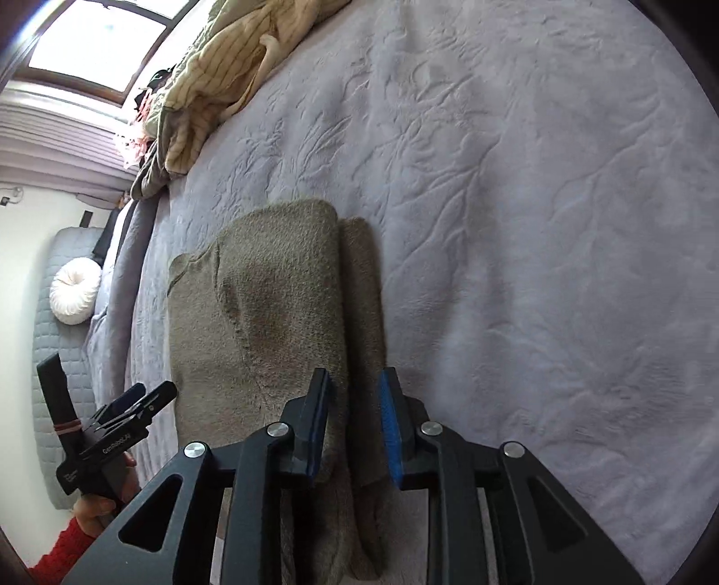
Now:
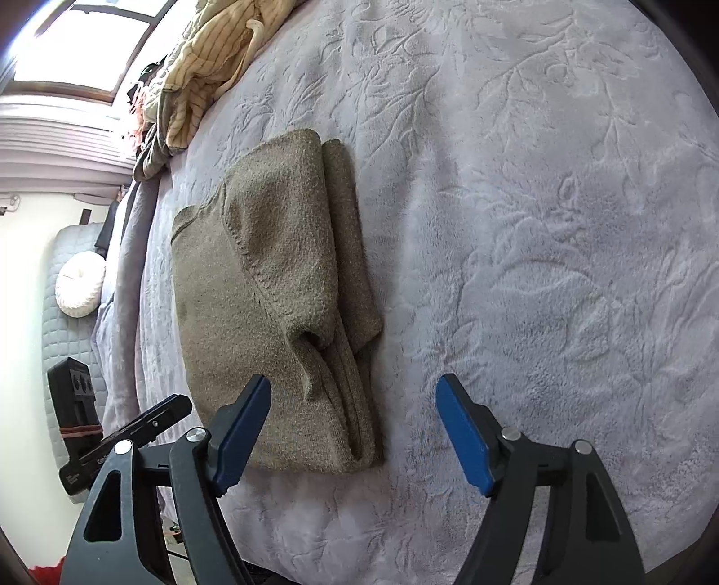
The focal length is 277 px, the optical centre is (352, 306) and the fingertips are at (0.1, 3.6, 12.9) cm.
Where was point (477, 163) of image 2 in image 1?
[541, 303]
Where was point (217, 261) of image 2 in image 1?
[208, 338]
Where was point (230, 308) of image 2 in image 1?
[226, 400]
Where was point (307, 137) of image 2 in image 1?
[321, 213]
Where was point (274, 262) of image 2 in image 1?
[281, 371]
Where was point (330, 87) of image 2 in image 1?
[353, 137]
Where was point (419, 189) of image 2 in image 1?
[464, 320]
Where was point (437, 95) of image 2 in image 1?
[496, 180]
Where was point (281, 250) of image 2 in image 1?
[288, 361]
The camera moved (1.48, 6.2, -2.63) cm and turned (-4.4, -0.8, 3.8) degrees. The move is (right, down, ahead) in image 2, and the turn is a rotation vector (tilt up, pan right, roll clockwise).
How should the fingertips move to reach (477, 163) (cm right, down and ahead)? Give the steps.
Same point in image 1: (541, 303)
Lens distortion: too large to triangulate
Depth ≈ 12.2 cm
Right of the camera ≈ 6.6 cm
Down from the camera ≈ -7.6 cm
From the fingertips = (right, down, depth) − fingertips = (6.6, -7.6, 12.2) − (0.1, 3.6, 12.9) = (6.5, -11.2, -0.7) cm
Between the fingers? no
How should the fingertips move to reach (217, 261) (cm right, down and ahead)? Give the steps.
Same point in image 1: (208, 338)
Lens distortion: too large to triangulate
Depth ≈ 22.4 cm
Right of the camera ≈ -12.1 cm
Down from the camera ≈ -4.0 cm
From the fingertips = (right, down, depth) − fingertips = (-12.1, -4.0, 22.4) − (0.1, 3.6, 12.9) = (-12.2, -7.6, 9.5) cm
Between the fingers? no
